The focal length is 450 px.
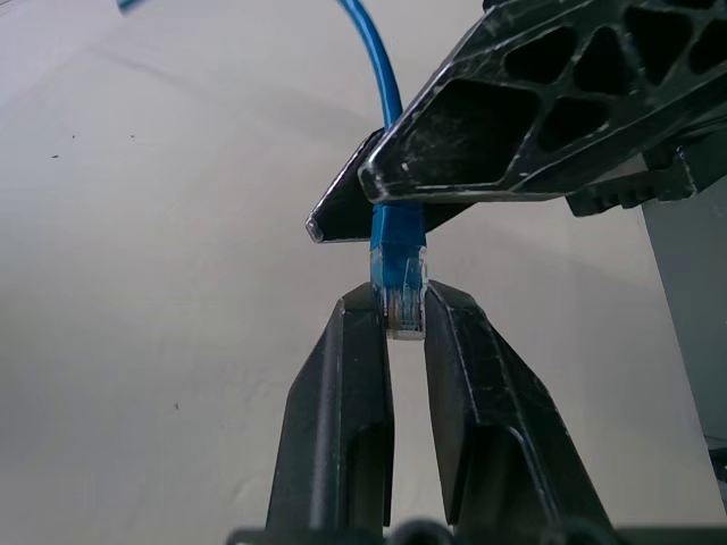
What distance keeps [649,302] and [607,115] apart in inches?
7.94

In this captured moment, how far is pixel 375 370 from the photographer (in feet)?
0.219

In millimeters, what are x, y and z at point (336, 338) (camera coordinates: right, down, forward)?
(-4, 11, 73)

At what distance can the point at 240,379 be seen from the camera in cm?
16.5

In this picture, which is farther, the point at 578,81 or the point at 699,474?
the point at 699,474

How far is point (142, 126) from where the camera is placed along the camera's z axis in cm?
24.6

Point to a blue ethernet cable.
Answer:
(406,329)

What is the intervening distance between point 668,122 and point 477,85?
2.9cm

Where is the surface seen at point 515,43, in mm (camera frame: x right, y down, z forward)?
(23, -35, 67)

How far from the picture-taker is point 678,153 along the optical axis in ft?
0.297

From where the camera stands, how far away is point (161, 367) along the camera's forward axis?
6.41 inches

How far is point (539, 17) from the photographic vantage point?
0.065m

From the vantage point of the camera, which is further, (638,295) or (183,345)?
(638,295)

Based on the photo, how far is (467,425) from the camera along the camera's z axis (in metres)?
0.062

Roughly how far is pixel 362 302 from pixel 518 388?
0.031 meters

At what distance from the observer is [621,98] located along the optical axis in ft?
0.220

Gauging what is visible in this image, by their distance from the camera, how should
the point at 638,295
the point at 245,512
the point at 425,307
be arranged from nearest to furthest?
the point at 425,307, the point at 245,512, the point at 638,295

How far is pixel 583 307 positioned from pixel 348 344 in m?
0.187
